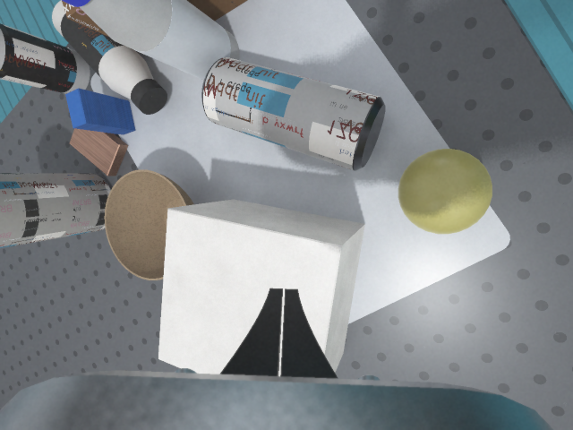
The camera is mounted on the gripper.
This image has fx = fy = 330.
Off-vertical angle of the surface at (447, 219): 56°
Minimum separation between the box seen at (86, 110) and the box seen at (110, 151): 0.6 centimetres
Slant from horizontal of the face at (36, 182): 90°
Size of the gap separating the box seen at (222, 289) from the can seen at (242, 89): 4.1 centimetres
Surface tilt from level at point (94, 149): 0°
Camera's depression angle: 67°
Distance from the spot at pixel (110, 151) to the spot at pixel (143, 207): 7.6 centimetres
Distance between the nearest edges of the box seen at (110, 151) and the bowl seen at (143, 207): 6.0 centimetres
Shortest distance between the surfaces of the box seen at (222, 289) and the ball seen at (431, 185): 3.3 centimetres
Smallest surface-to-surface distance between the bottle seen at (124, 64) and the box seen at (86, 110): 0.7 centimetres
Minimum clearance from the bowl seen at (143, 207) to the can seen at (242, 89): 6.0 centimetres
